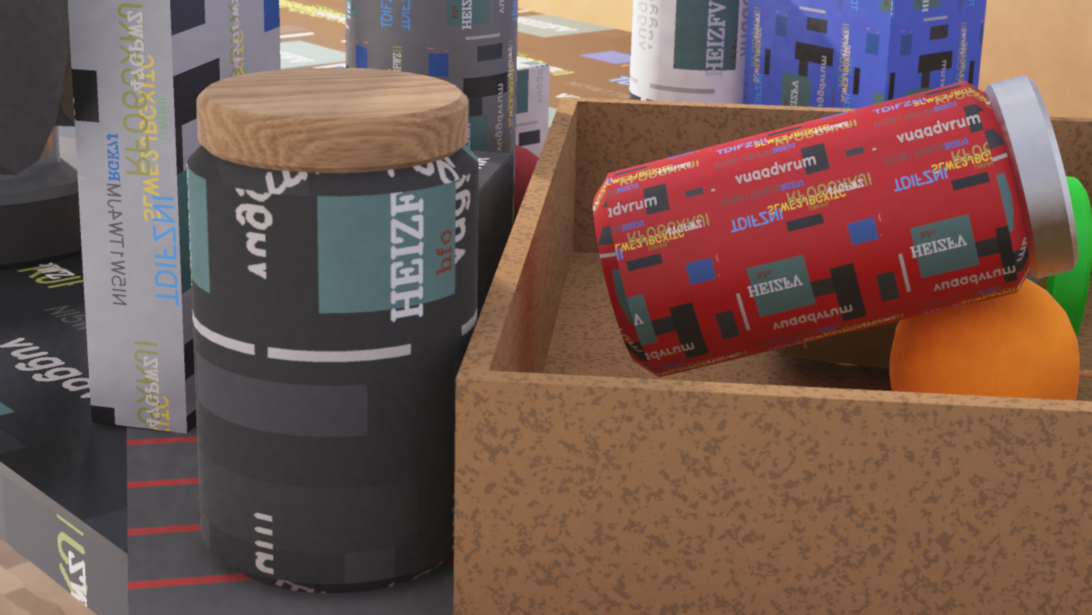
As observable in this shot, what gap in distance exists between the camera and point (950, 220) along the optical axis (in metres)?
0.55

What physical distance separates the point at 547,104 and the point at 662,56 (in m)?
0.06

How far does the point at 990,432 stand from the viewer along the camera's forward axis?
0.47m

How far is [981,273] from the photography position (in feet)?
1.83

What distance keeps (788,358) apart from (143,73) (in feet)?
0.91

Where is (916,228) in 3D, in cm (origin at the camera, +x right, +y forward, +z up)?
(11.2, 55.2, 2.4)

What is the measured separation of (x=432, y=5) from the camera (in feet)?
2.51

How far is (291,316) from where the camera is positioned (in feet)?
1.62

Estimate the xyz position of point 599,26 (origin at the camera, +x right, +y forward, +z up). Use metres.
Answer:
(0.044, 1.501, 0.231)

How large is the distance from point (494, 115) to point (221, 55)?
182mm

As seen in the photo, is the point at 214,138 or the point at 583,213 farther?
the point at 583,213

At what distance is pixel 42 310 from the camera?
0.77 meters

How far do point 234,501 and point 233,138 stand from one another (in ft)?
0.35

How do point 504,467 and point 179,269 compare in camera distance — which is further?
point 179,269

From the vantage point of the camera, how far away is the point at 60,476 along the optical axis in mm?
603

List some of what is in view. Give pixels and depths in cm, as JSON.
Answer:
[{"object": "jar", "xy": [331, 321], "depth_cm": 49.5}]

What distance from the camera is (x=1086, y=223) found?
2.170ft

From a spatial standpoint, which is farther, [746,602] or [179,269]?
[179,269]
